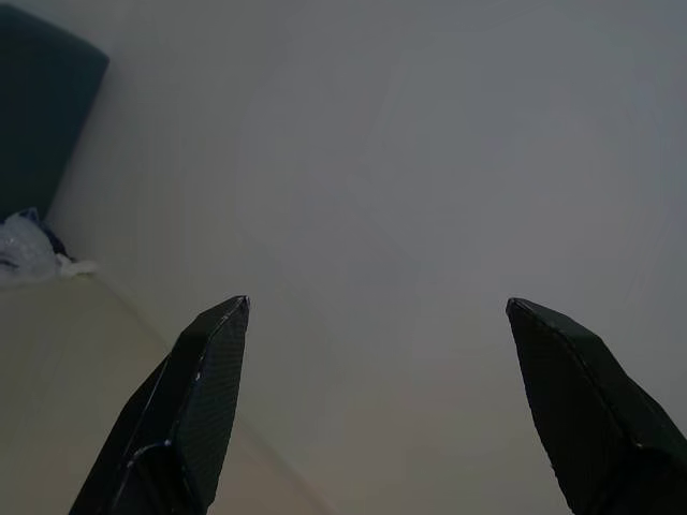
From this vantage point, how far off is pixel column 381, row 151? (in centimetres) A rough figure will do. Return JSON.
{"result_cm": 79}
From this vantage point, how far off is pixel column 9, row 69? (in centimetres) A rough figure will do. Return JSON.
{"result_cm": 83}
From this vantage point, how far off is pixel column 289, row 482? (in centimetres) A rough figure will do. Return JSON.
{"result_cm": 91}
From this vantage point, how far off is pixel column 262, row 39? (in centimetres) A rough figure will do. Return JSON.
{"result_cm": 83}
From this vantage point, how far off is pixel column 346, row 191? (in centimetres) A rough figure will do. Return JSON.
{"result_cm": 83}
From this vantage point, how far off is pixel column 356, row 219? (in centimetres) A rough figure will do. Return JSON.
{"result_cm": 83}
